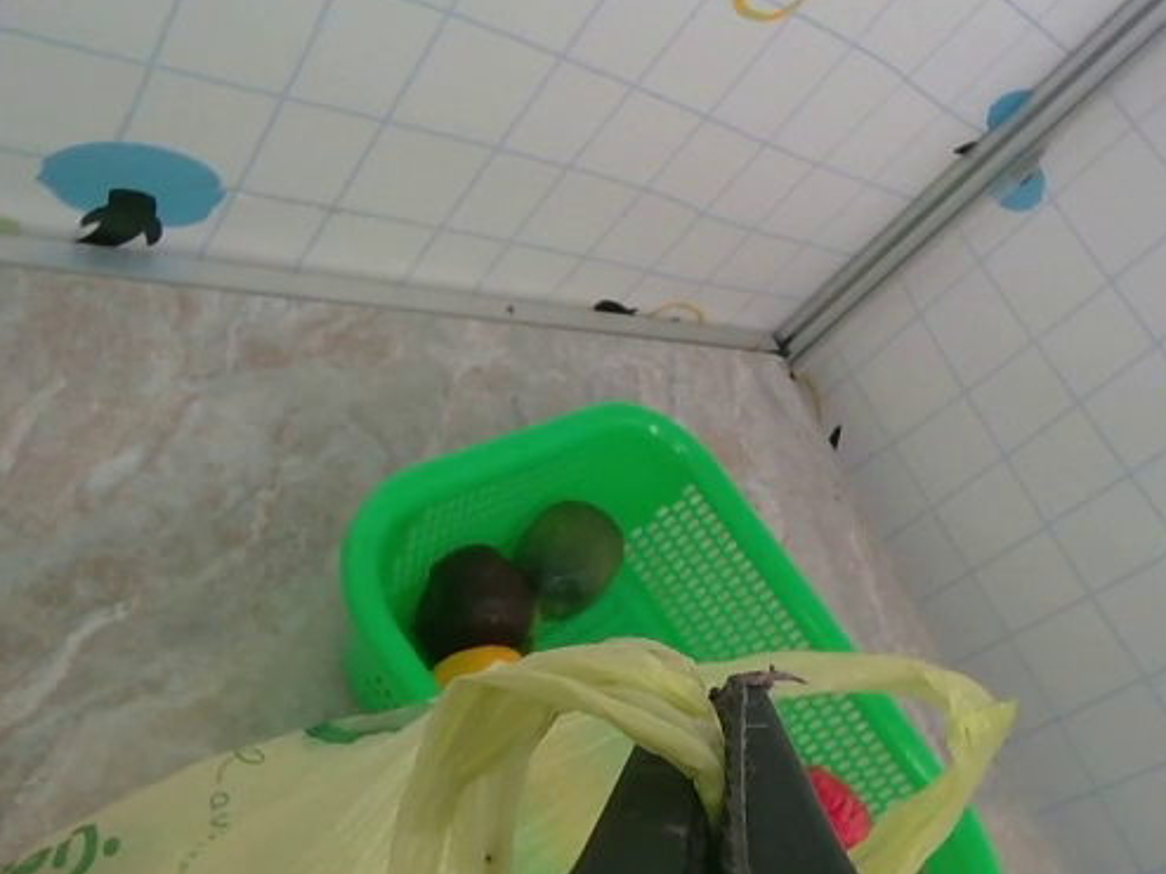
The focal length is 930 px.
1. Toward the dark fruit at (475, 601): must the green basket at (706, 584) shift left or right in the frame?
left
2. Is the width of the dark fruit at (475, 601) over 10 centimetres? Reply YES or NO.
NO.
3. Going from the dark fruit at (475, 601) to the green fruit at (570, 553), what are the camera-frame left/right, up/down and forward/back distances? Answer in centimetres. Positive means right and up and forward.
[+4.0, +1.5, +5.8]
